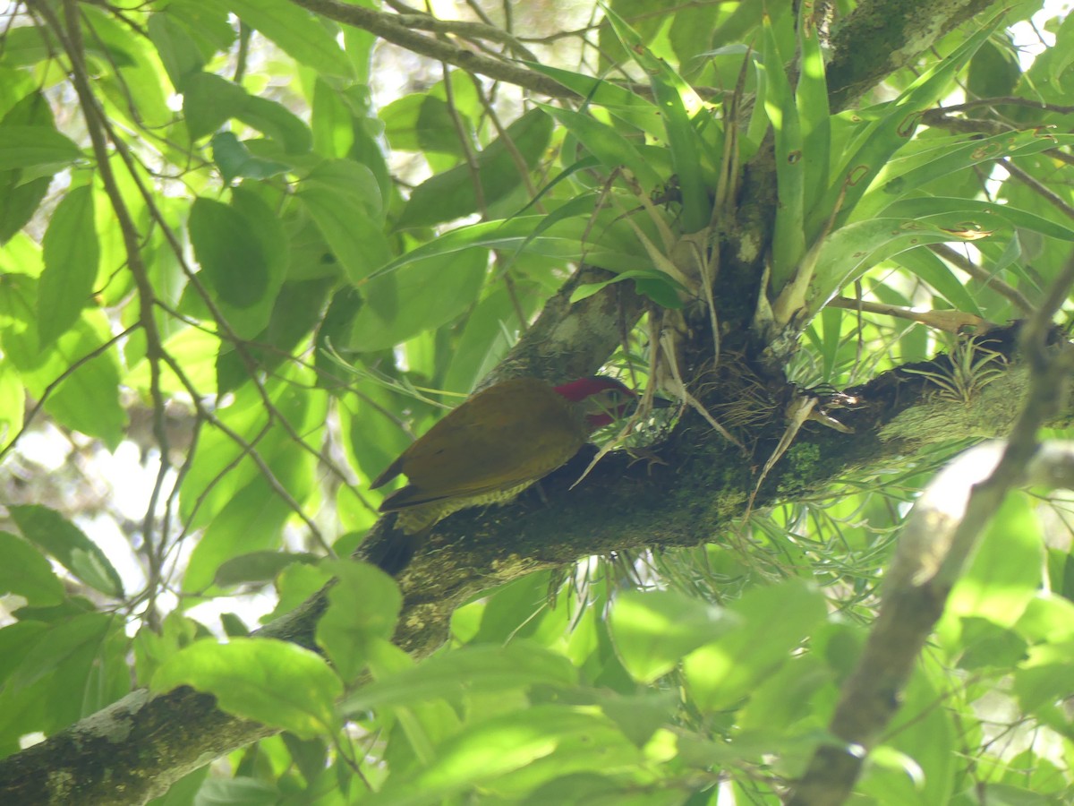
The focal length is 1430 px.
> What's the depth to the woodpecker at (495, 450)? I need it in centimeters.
88.8 cm
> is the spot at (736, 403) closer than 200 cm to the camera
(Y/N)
Y
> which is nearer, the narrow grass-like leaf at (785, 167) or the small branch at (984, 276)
The narrow grass-like leaf
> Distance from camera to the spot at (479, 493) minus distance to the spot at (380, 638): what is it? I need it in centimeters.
24.0 cm
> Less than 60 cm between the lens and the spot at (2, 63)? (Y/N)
N
